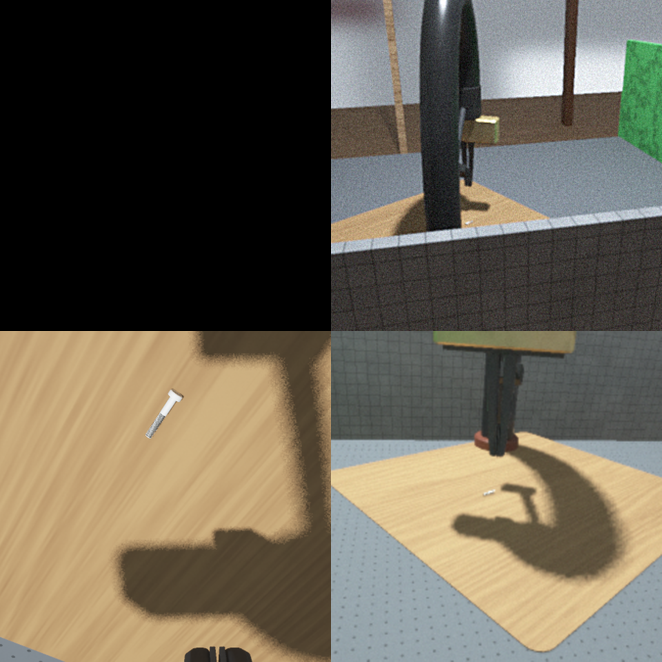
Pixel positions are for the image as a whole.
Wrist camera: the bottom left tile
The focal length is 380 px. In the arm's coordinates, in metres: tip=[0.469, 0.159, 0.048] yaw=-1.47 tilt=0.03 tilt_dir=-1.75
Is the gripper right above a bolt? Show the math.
Bolt: pixel (164, 412)
Where the gripper would land: (197, 512)
Error right in the picture: about -0.014 m
Error up in the picture: about 0.050 m
Picture right, in the arm's axes = (cos(yaw), sin(yaw)) = (cos(-1.47), sin(-1.47)) = (0.101, -0.995)
Picture up, in the arm's axes = (-sin(yaw), cos(yaw)) = (0.995, 0.101)
Move = error right * picture right + error up * picture up = -0.014 * (0.101, -0.995) + 0.050 * (0.995, 0.101) = (0.048, 0.019) m
Target = tip + move = (0.469, 0.159) + (0.048, 0.019) = (0.517, 0.178) m
Distance to move = sqrt(0.048^2 + 0.019^2) = 0.052 m
Lined up (within 0.02 m)? 0.052 >= 0.02, so no
